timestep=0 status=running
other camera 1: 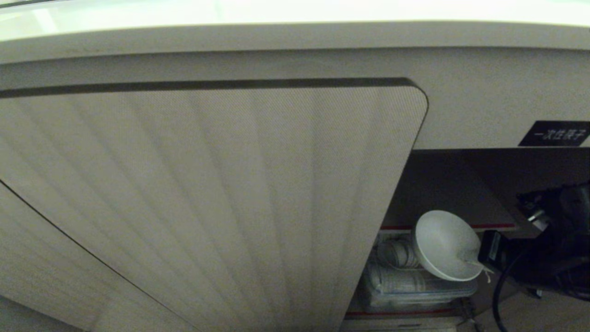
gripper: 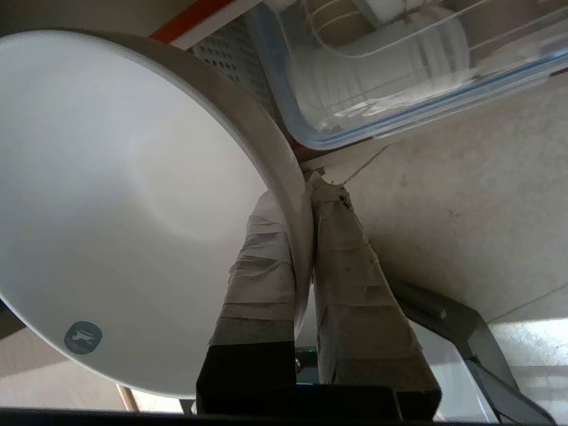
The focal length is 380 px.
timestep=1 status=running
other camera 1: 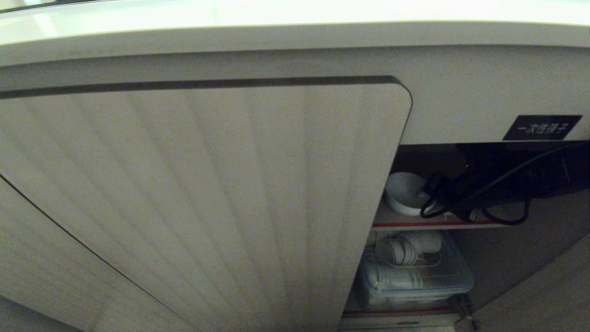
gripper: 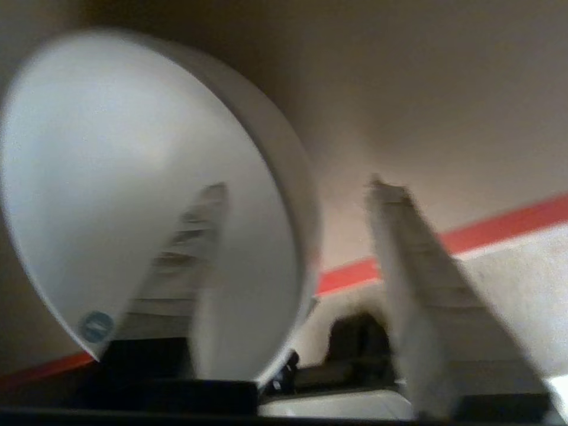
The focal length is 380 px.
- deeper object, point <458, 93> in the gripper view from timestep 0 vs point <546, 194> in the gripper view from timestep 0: point <546, 194> in the gripper view from timestep 0
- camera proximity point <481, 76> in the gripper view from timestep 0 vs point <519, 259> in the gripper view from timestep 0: point <481, 76> in the gripper view from timestep 0
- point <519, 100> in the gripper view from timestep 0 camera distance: 0.56 m
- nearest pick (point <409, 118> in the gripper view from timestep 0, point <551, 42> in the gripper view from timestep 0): point <551, 42> in the gripper view from timestep 0
